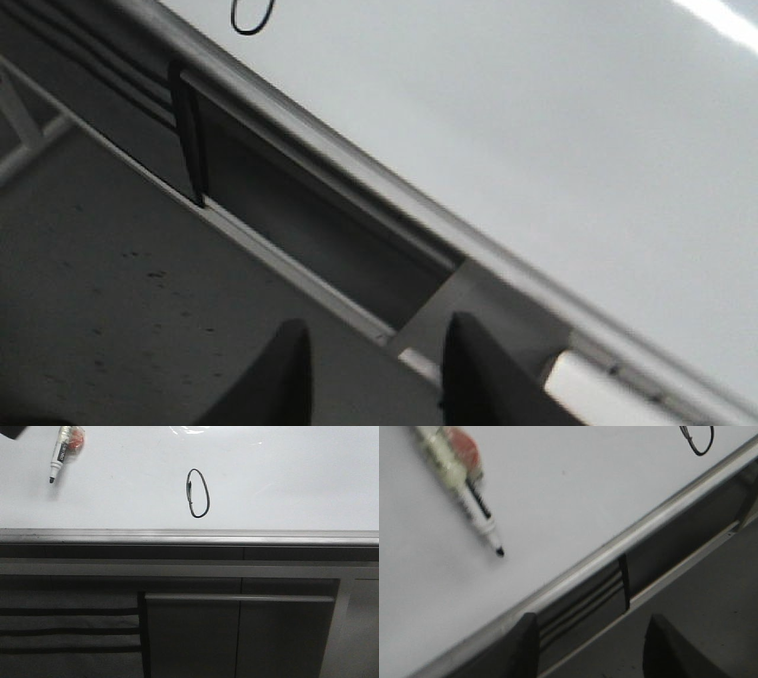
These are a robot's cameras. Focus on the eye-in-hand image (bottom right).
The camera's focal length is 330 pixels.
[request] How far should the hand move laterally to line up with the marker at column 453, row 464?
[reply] 8.0 cm to the left.
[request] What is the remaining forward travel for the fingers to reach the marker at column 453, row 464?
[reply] About 10.2 cm.
